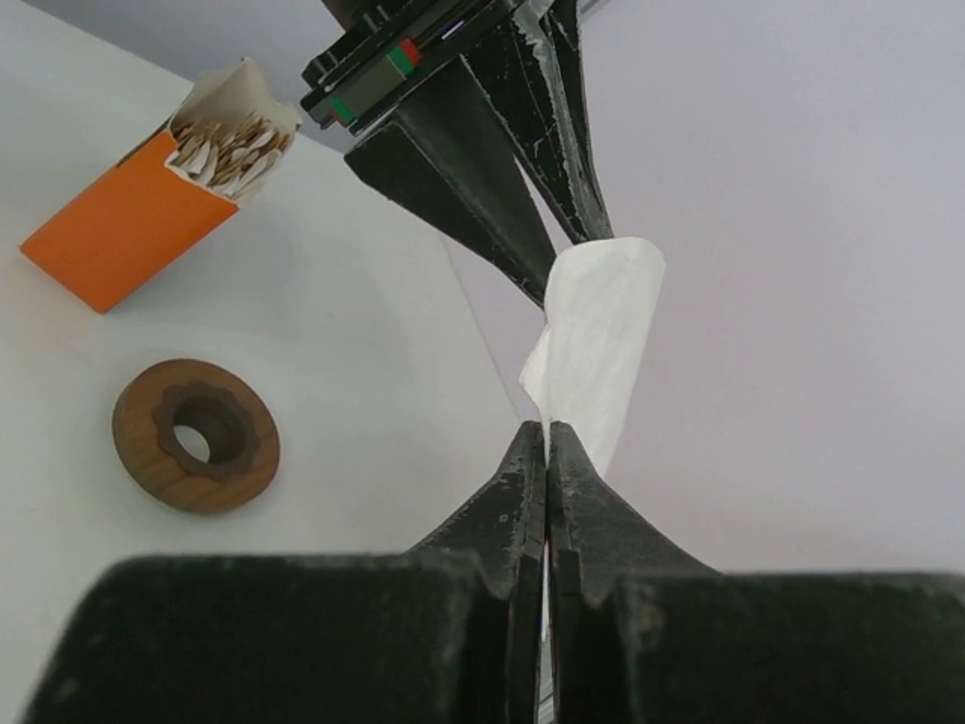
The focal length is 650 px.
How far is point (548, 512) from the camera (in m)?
0.095
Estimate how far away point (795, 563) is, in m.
0.624
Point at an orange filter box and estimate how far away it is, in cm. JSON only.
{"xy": [160, 199], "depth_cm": 35.2}
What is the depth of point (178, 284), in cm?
46.3
